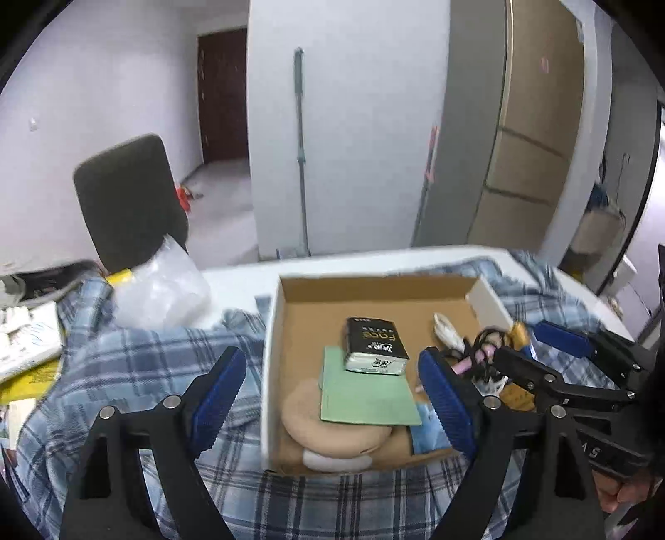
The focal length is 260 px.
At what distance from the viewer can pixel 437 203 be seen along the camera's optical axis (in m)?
1.223

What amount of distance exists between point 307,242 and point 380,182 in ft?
1.705

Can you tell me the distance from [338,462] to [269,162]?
123.5cm

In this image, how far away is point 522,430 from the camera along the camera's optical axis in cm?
4.9

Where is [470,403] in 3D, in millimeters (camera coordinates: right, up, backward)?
(45, -40, -67)

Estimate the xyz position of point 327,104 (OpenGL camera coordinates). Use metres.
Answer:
(-0.021, 0.802, -0.960)

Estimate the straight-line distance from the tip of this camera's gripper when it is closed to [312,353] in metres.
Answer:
0.109

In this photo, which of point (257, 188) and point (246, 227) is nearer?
point (257, 188)

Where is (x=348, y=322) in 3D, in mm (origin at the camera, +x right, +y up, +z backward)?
(15, -37, -223)

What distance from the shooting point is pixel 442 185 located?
1.146 metres

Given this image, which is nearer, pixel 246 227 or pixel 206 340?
pixel 206 340

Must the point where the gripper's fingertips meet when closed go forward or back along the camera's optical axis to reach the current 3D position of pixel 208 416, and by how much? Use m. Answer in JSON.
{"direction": "back", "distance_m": 0.068}

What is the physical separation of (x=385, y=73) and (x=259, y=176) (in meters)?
0.804

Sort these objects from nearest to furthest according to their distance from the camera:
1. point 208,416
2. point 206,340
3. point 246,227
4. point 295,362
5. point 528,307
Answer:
point 208,416
point 206,340
point 295,362
point 528,307
point 246,227

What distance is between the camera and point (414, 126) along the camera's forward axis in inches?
41.52

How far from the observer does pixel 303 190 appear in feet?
3.983

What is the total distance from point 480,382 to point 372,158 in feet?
3.942

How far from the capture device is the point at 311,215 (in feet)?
4.360

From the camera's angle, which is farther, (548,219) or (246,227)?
(246,227)

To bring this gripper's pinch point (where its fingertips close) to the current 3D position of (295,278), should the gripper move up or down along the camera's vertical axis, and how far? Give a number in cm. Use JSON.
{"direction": "up", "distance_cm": 3.6}

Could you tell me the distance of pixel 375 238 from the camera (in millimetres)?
1465

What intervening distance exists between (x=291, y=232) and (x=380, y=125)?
0.744 metres

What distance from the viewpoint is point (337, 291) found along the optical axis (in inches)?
10.67

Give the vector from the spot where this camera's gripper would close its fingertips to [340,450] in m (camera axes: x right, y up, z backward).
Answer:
(0.005, -0.070, -0.002)

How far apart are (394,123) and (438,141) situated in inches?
10.34

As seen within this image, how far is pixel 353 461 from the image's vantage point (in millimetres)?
136

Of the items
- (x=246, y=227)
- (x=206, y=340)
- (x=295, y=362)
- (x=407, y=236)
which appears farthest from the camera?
(x=246, y=227)
